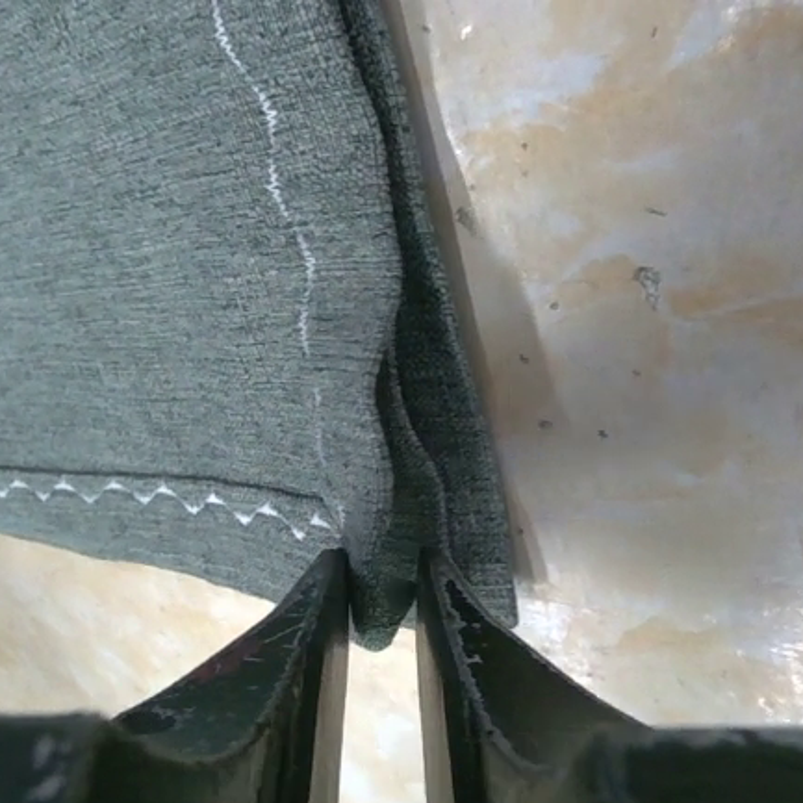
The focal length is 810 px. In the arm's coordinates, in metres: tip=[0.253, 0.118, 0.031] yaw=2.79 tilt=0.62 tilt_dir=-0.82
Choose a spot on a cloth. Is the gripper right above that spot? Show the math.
Cloth: pixel (62, 221)
Going straight down, the gripper lands at: (393, 550)
Error right in the picture: about -0.091 m
Error up in the picture: about 0.043 m
Picture right, in the arm's axes = (cos(yaw), sin(yaw)) = (cos(2.79), sin(2.79)) = (-0.939, 0.344)
Picture up, in the arm's axes = (-sin(yaw), cos(yaw)) = (-0.344, -0.939)
Move = error right * picture right + error up * picture up = -0.091 * (-0.939, 0.344) + 0.043 * (-0.344, -0.939) = (0.071, -0.072) m
Goal = tip + move = (0.253, 0.118) + (0.071, -0.072) = (0.324, 0.046) m
Length of the move = sqrt(0.071^2 + (-0.072)^2) = 0.101 m
Lined up (within 0.02 m)? 0.101 >= 0.02, so no
